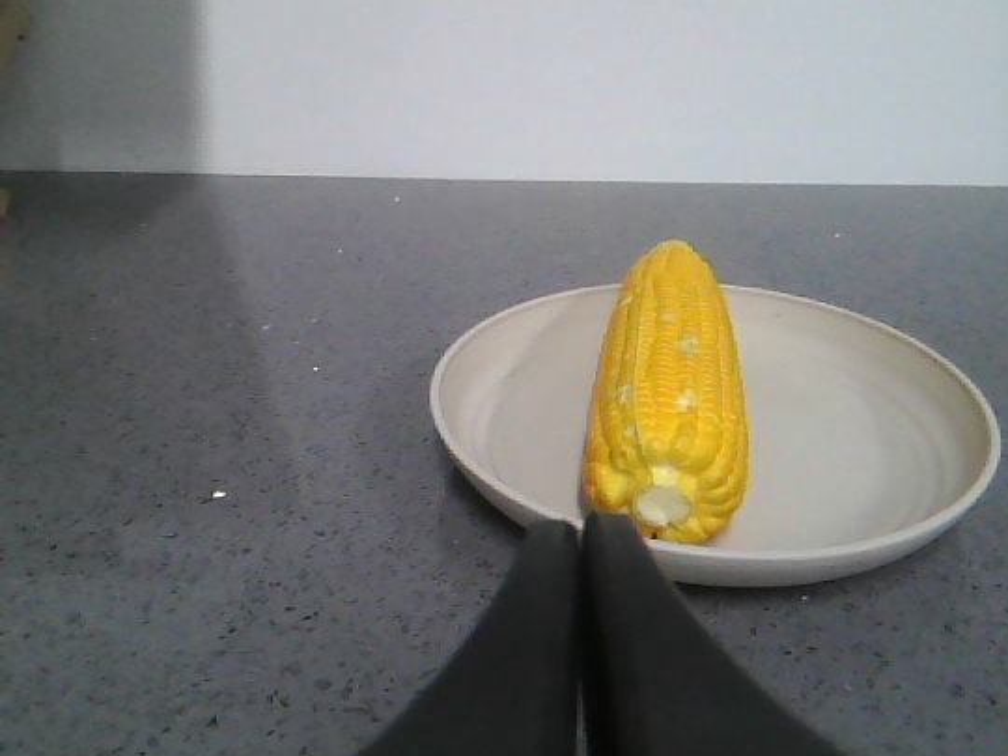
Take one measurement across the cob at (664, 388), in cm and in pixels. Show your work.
Actual span ≈ 4.9 cm
Opposite edges: (596, 380), (744, 399)
Span in pixels = sqrt((744 - 596)^2 + (399 - 380)^2) = 149 px
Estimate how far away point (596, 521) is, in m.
0.124
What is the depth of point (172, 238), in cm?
53.6
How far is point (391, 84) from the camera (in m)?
0.632
